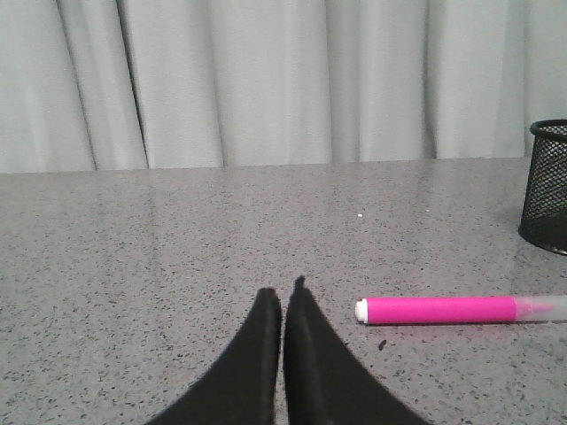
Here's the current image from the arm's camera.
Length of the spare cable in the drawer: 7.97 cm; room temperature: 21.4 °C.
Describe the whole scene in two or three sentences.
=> A bright pink, pen-like stick with a white end and a translucent section lies on a grey speckled surface, with part of a black mesh container at the right edge. A pale pleated curtain hangs behind the surface. Two dark gripper fingers reach in from the bottom of the view.
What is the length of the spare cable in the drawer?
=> 7.97 cm
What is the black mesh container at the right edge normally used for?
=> Holding small items, such as pens
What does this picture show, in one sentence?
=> It shows a robot gripper's dark fingers over a speckled grey surface with a pink stick-shaped object and a black mesh container, in front of a pale curtain.
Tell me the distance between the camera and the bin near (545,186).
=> I'd say 36 cm.
